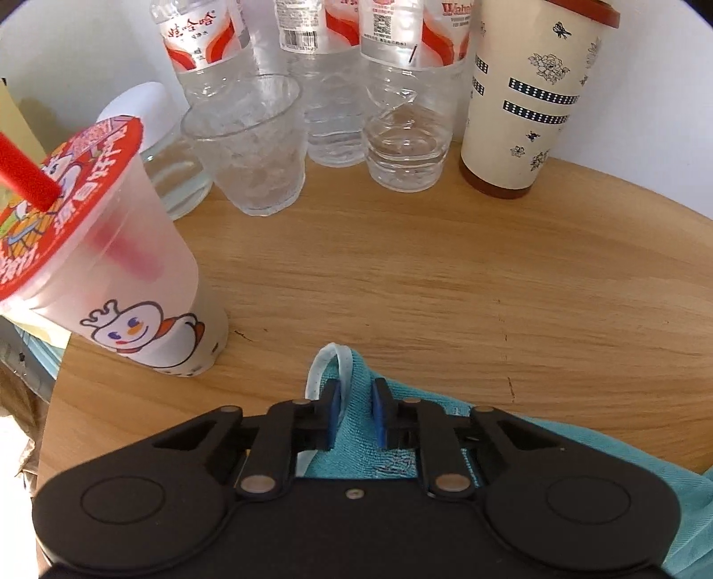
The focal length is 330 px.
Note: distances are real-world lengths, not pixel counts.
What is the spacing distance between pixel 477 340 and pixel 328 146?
17.8 cm

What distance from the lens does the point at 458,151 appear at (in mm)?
261

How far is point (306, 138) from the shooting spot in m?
0.21

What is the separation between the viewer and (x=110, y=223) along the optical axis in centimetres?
7.8

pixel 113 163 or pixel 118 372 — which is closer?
pixel 113 163

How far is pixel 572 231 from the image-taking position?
0.22 meters

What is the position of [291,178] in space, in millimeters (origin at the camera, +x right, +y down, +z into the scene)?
(-45, -85, 217)

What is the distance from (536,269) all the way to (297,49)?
21.9 centimetres

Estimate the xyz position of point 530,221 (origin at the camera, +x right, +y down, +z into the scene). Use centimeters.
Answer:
(13.5, -6.2, 22.7)

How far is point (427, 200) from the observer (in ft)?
0.78

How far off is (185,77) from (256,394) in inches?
8.95

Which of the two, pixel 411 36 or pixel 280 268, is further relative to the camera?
pixel 280 268

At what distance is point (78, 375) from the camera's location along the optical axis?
18.3cm

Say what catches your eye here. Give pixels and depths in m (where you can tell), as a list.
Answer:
- clear glass (254, 147)
- red straw (28, 178)
- round wooden table (446, 276): 0.208 m
- cream patterned cup (530, 98): 0.151 m

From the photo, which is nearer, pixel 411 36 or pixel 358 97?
pixel 411 36

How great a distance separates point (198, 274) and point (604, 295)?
10.51 inches

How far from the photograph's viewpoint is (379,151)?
0.21 metres

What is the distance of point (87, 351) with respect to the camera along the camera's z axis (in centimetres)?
19.2
